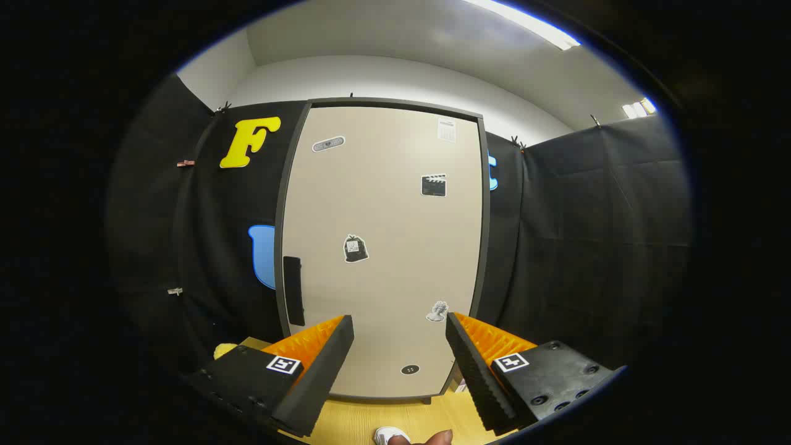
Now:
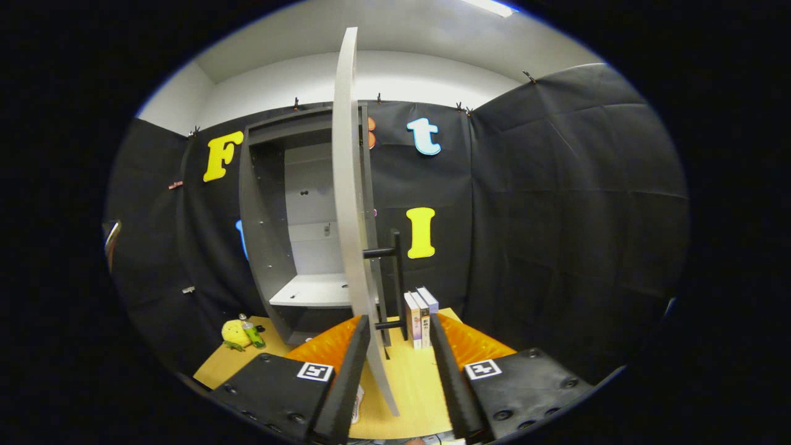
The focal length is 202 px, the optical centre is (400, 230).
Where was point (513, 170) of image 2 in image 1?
[567, 217]
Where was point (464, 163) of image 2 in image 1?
[514, 203]
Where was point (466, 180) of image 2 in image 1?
[514, 221]
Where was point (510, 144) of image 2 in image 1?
[567, 190]
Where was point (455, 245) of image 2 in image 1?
[492, 288]
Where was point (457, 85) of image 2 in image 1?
[513, 119]
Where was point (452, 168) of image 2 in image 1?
[504, 206]
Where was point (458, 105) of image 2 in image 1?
[514, 139]
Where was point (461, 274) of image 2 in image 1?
[491, 317]
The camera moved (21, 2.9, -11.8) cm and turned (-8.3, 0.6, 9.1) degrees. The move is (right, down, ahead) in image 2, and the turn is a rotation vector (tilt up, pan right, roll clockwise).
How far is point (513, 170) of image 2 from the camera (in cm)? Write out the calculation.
Same point in image 1: (567, 217)
Lens distortion: too large to triangulate
Depth ≈ 79.9 cm
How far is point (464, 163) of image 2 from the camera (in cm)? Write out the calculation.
Same point in image 1: (514, 203)
Lens distortion: too large to triangulate
Depth ≈ 108.5 cm
